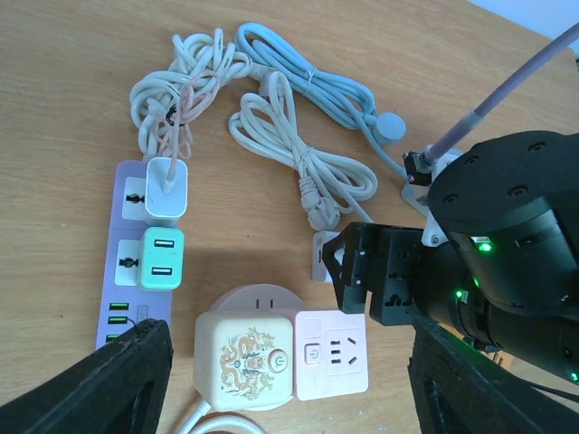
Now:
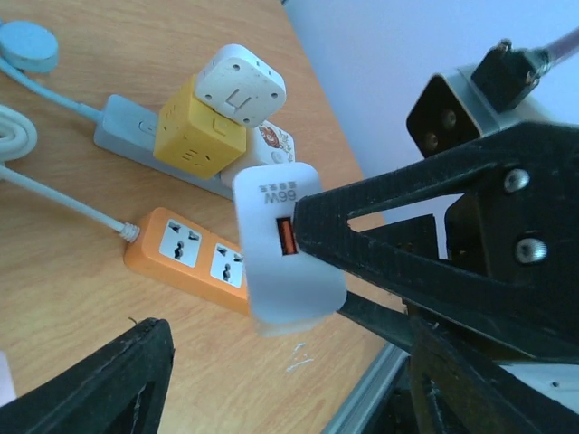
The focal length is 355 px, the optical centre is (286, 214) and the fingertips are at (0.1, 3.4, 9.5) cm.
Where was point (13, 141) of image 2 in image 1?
[366, 190]
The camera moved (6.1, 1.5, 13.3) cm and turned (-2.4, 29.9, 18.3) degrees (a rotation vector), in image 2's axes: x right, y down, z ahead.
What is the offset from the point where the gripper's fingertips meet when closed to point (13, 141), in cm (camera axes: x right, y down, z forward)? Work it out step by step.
Same point in image 1: (366, 190)
Lens distortion: small
With the camera's turn undone = (366, 190) rotated by (2.4, -29.9, -18.3) degrees = (164, 180)
Shift in x = 164 - 13 = 151 px
Pixels from centre = 164 - 286 = -122 px
Depth = (focal length · move right - pixels from centre · move ahead) / shift = (355 · 6.1 - (-122) · 13.3) / 151 = (2165.5 - (-1622.6)) / 151 = 3788.1 / 151 = 25.1 cm
Right of the camera ≈ -19.6 cm
Down from the camera ≈ -5.2 cm
Offset = (right, down, depth) - fingertips = (-19.6, -5.2, 25.1) - (0.1, 3.4, 9.5) = (-19.7, -8.6, 15.6) cm
Would the fingertips close on that exact spot? no
